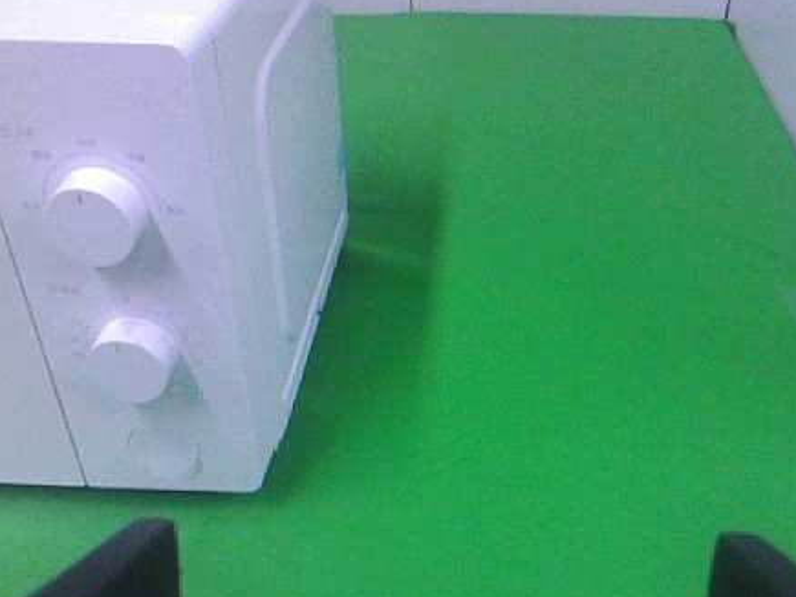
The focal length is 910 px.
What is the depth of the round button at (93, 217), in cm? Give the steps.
Actual span ≈ 3.9 cm
Edge pixels: (69, 255), (120, 175)
Span in pixels = √((120 − 69)² + (255 − 175)²) = 95 px
Distance from the camera = focal length × actual span ÷ span in pixels = 910 × 3.9 ÷ 95 = 37.4 cm
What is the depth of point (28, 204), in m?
0.38
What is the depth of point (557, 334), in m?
0.59
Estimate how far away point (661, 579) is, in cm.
43.8
